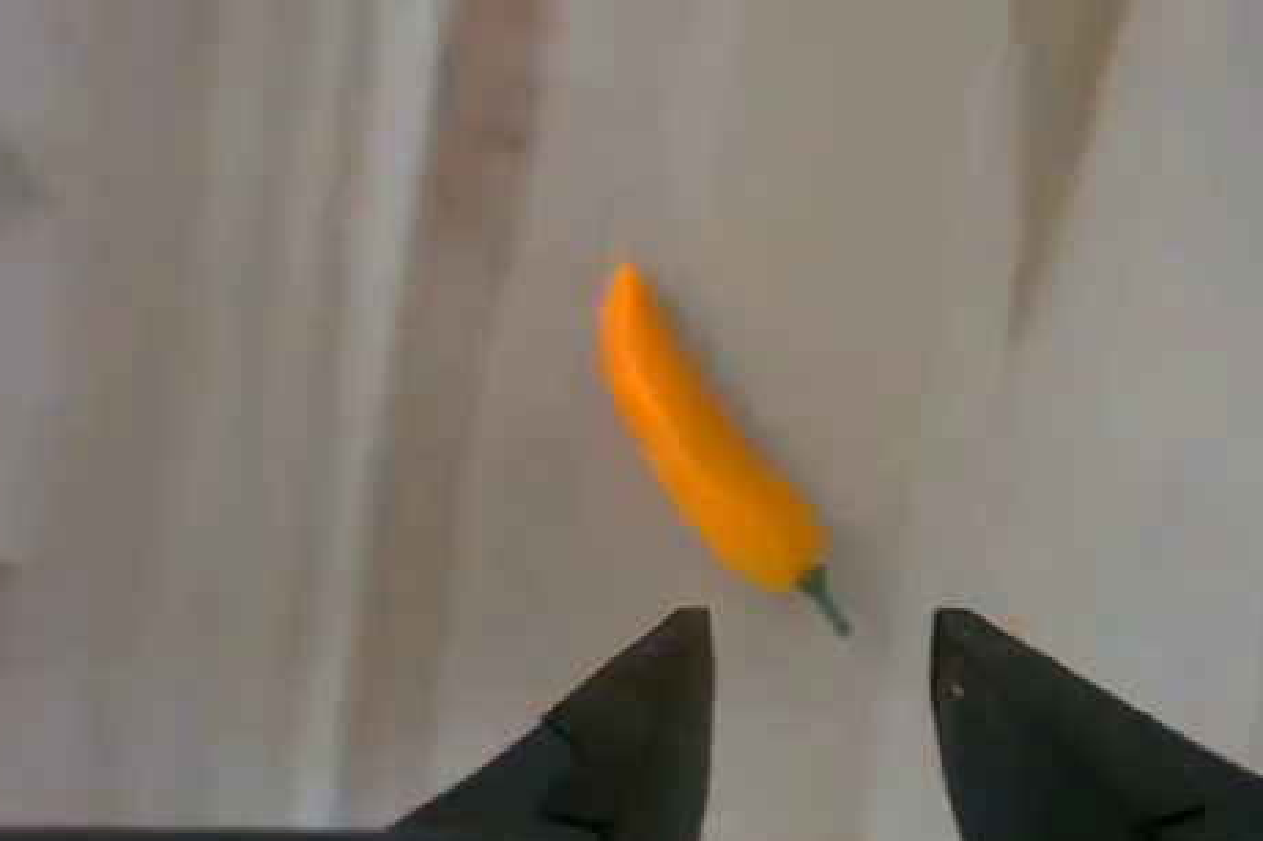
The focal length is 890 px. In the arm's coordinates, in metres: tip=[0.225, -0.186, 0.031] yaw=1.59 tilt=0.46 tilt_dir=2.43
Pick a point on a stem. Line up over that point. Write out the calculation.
Stem: pixel (815, 584)
Spot straight below the gripper: (736, 613)
Gap right in the picture ≈ 0.012 m
Gap up in the picture ≈ 0.005 m
Picture right, in the arm's axes = (cos(yaw), sin(yaw)) = (cos(1.59), sin(1.59)) = (-0.019, 1.000)
Picture up, in the arm's axes = (-sin(yaw), cos(yaw)) = (-1.000, -0.019)
Move = gap right × picture right + gap up × picture up = 0.012 × (-0.019, 1.000) + 0.005 × (-1.000, -0.019) = (-0.005, 0.012) m
Goal = tip + move = (0.225, -0.186) + (-0.005, 0.012) = (0.220, -0.174) m
Length of the move = √((-0.005)² + 0.012²) = 0.013 m
Lined up already (within 0.02 m)? 0.013 < 0.02, so yes
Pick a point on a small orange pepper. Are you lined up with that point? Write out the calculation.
Small orange pepper: pixel (741, 505)
Spot straight below the gripper: (736, 613)
Gap right in the picture ≈ -0.003 m
Gap up in the picture ≈ 0.018 m
Picture right, in the arm's axes = (cos(yaw), sin(yaw)) = (cos(1.59), sin(1.59)) = (-0.019, 1.000)
Picture up, in the arm's axes = (-sin(yaw), cos(yaw)) = (-1.000, -0.019)
Move = gap right × picture right + gap up × picture up = -0.003 × (-0.019, 1.000) + 0.018 × (-1.000, -0.019) = (-0.018, -0.003) m
Goal = tip + move = (0.225, -0.186) + (-0.018, -0.003) = (0.207, -0.189) m
Length of the move = √((-0.018)² + (-0.003)²) = 0.018 m
Lined up (within 0.02 m)? 0.018 < 0.02, so yes
